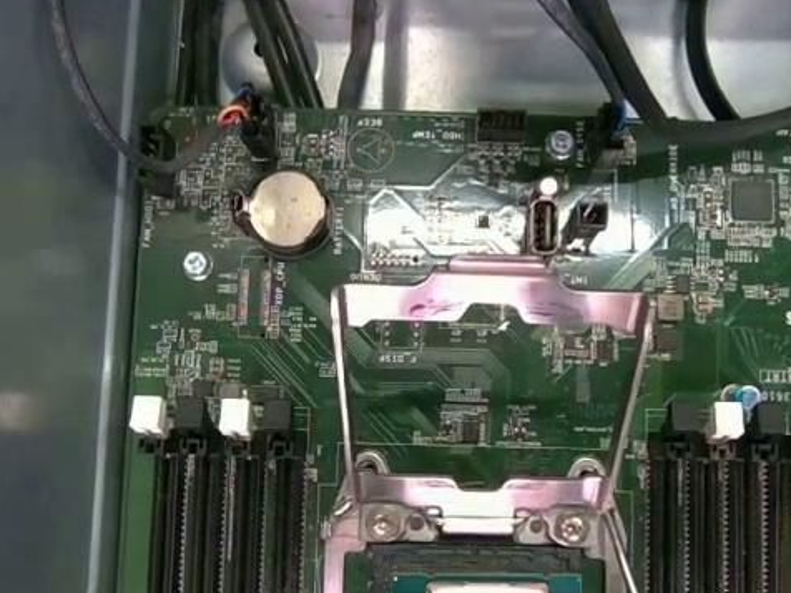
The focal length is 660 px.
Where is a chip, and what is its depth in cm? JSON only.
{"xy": [751, 195], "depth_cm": 17.5}
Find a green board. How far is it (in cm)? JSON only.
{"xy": [486, 399], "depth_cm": 17.0}
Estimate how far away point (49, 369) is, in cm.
14.0
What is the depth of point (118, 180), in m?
0.166
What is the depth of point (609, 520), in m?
0.165
